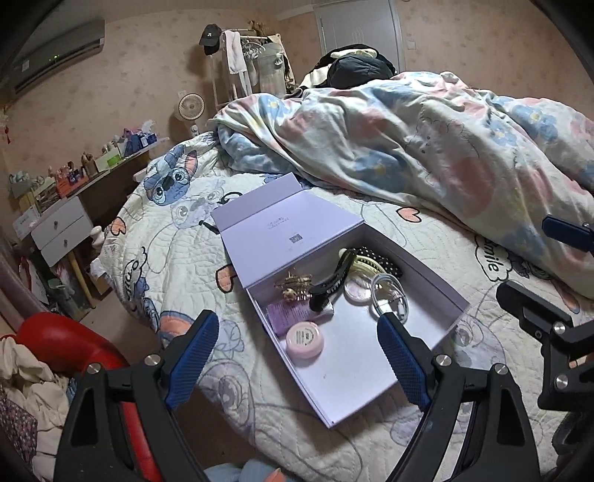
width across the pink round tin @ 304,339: 2.0 inches
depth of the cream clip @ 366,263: 13.5 inches
